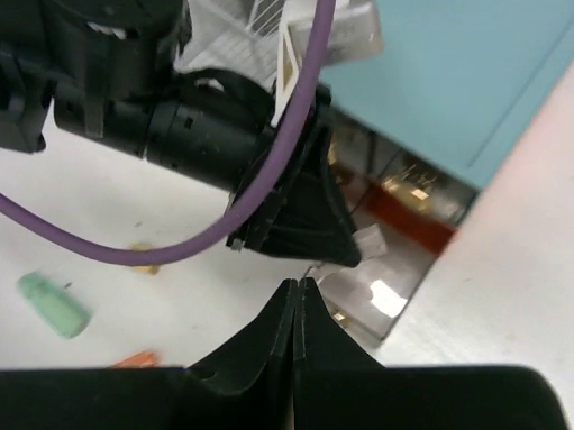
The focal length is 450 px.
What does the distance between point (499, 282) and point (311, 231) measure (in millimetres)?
207

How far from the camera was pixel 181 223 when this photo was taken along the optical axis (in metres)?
0.46

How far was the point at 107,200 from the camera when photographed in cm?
47.7

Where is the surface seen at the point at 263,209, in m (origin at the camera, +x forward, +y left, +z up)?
(0.263, 0.013, 0.003)

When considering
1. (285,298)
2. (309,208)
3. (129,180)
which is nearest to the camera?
(285,298)

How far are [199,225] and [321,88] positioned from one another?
0.23 meters

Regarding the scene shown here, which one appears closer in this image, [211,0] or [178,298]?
[178,298]

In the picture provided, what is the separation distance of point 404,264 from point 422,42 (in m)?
0.19

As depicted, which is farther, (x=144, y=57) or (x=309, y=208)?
(x=309, y=208)

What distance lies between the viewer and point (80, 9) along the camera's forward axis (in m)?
0.17

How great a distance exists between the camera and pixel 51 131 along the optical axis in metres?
0.52

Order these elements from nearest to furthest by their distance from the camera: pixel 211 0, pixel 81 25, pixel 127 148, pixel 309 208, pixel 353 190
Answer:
pixel 81 25 < pixel 127 148 < pixel 309 208 < pixel 353 190 < pixel 211 0

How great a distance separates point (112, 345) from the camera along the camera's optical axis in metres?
0.41

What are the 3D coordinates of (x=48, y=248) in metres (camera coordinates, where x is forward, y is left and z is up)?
(0.464, 0.242, -0.035)

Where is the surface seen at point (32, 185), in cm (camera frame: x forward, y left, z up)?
(49.7, 27.6, 3.1)

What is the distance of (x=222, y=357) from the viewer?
0.08 metres

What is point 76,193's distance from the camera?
1.592 ft

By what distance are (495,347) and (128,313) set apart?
33.5 centimetres

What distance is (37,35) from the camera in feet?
0.64

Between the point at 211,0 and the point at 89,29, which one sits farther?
the point at 211,0

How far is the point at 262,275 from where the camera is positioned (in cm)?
42.2

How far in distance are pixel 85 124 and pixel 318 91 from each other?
0.418 feet
